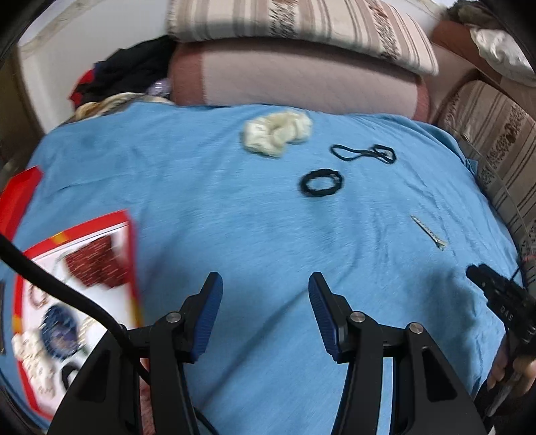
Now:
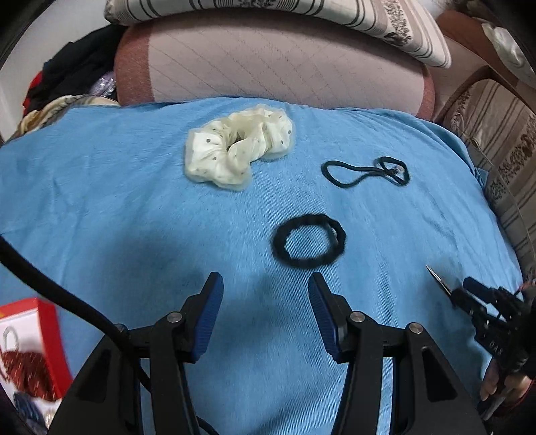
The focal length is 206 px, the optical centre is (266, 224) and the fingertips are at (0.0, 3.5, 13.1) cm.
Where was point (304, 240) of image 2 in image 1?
[319, 182]
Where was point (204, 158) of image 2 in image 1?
[257, 137]
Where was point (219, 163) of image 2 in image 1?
[266, 141]
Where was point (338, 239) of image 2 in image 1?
[339, 181]
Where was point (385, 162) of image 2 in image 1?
[377, 148]
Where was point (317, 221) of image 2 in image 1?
[326, 174]
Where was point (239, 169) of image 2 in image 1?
[280, 144]
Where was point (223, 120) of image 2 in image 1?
[266, 117]
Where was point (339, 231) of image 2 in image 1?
[340, 176]
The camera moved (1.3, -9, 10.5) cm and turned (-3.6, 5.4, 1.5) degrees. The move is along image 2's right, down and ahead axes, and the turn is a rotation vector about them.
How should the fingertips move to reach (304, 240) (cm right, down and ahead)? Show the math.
Same point in image 1: (319, 182)
Lens distortion: small
Without the rotation = (319, 182) rotated by (3.6, -5.4, -1.5) degrees = (298, 168)
Disparity in y = 168 − 240 = -72 px
Pixels from centre = 168 − 224 = -56 px
Depth = (focal length × move down − pixels from centre × move ahead) ÷ disparity = (206 × (-9) − (-56) × 10.5) ÷ (-72) = (-1854 − (-588)) ÷ (-72) = -1266 ÷ (-72) = 17.6 cm
Right of the camera = (x − centre x) × depth ÷ focal length = (304 − 266) × 17.6 ÷ 206 = 3.2 cm
Down from the camera = (y − centre y) × depth ÷ focal length = (240 − 224) × 17.6 ÷ 206 = 1.4 cm
From the fingertips = (right, down, depth) − fingertips = (3.2, 1.4, 17.6) − (0.0, 3.5, 13.1) = (3.2, -2.1, 4.5) cm
Between the fingers? no
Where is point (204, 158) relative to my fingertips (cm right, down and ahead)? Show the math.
Same point in image 1: (257, 137)
Lens distortion: too large to triangulate
Depth by eye ≈ 18.4 cm
Right of the camera ≈ -6.0 cm
Down from the camera ≈ -6.4 cm
From the fingertips = (right, down, depth) − fingertips = (-6.0, -6.4, 18.4) − (0.0, 3.5, 13.1) = (-6.0, -9.9, 5.3) cm
Between the fingers? no
